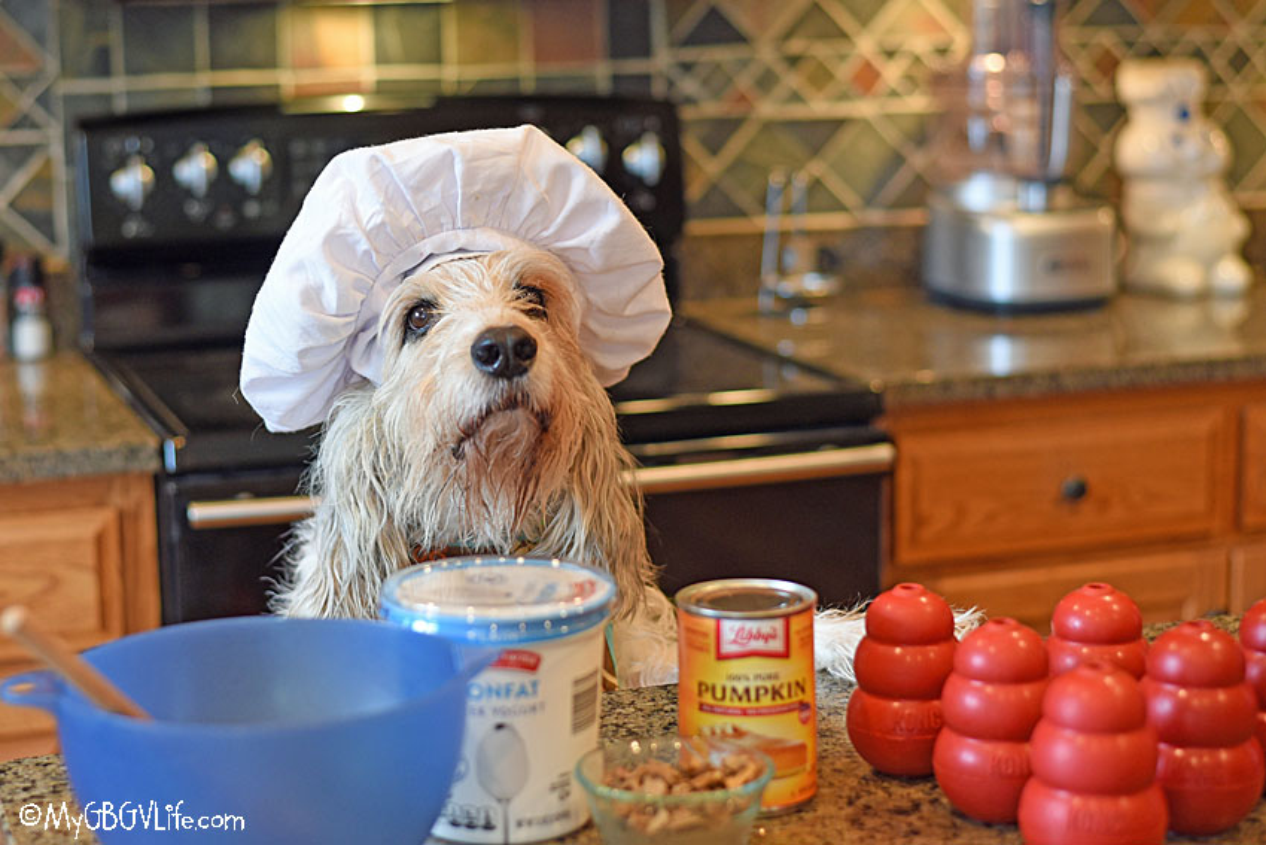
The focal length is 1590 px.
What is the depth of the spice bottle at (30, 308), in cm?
233.0
